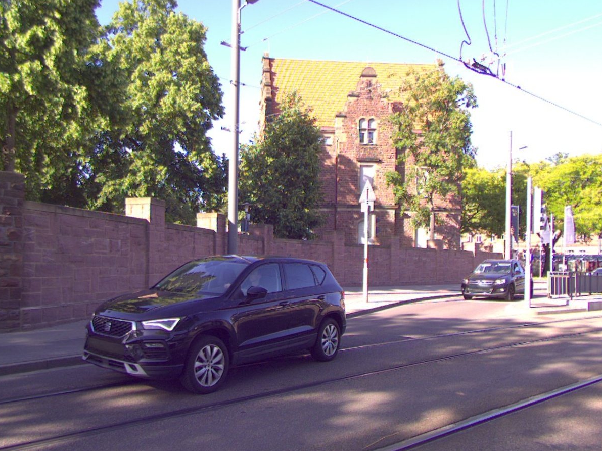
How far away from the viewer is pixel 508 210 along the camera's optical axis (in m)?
45.2

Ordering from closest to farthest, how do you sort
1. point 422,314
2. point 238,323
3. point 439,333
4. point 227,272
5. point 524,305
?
point 238,323, point 227,272, point 439,333, point 422,314, point 524,305

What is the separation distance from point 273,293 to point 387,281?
2212 cm

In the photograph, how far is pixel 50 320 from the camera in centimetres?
901

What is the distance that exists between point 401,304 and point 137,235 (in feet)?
29.3

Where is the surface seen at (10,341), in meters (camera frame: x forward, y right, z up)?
(7.20, -4.52, -1.73)

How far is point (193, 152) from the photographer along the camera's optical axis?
31.9 m

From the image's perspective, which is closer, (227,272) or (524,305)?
(227,272)

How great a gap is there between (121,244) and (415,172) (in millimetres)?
38131

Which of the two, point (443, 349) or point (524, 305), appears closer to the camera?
point (443, 349)

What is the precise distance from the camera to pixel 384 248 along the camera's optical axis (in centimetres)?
2802

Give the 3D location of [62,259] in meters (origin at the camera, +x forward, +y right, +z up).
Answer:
(9.51, -4.79, -0.66)

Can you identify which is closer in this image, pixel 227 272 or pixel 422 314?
pixel 227 272

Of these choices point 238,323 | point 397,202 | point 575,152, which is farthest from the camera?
point 575,152

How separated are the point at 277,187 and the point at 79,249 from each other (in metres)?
16.9

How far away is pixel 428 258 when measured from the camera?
103ft

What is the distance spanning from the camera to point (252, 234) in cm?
2019

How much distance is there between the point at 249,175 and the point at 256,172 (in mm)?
413

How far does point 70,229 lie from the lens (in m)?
9.79

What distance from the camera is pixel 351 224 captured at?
145ft

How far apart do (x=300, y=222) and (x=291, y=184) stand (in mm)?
2201

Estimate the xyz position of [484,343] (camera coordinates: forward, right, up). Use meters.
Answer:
(9.55, 3.36, -2.11)

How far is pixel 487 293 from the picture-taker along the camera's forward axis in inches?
884
